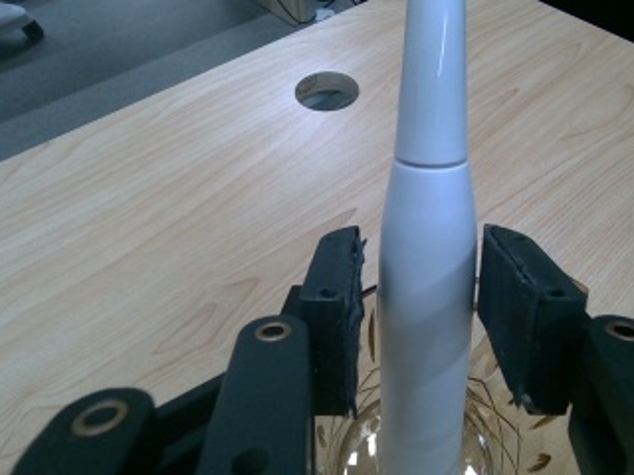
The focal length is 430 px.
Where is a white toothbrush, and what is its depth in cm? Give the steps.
Position in the image: (430, 246)
Edges: (381, 237), (476, 238)
Apparent size = √((476 - 381)² + (238 - 237)²) = 95 px
True size ≈ 1.9 cm
Depth = focal length · true size / apparent size = 430 · 1.9 / 95 = 8.6 cm
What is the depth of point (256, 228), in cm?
25.2
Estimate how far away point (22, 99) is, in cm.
118.6
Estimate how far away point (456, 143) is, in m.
0.079
